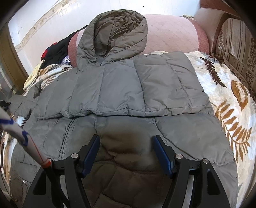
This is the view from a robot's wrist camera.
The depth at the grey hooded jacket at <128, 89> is 15.7 cm.
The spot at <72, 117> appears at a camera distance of 16.4 cm.
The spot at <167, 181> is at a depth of 8.0 cm.
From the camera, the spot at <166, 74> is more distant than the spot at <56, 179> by 10.9 cm.
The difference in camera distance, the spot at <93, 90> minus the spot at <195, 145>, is 7.1 cm.
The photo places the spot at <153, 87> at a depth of 15.1 cm.
